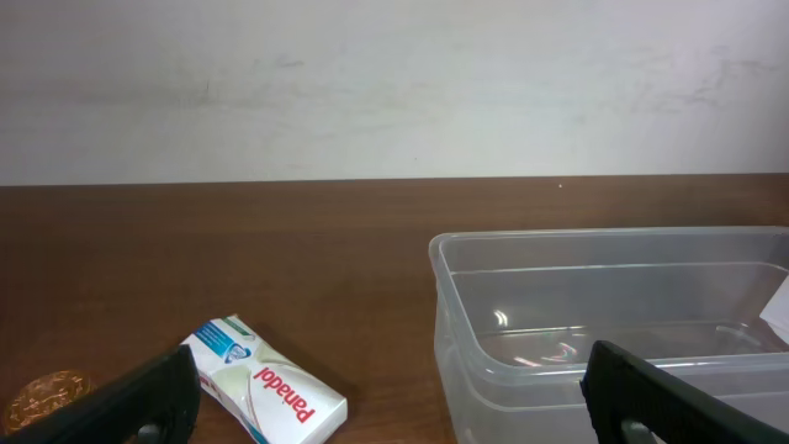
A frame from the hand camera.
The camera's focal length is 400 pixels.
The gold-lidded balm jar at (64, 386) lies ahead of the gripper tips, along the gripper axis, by 89 mm.
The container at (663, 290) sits 344 mm from the camera.
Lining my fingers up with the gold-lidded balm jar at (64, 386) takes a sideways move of 186 mm left.
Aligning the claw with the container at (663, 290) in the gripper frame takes 233 mm right and 132 mm down.
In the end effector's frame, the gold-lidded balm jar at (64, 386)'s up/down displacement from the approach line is 109 mm down.
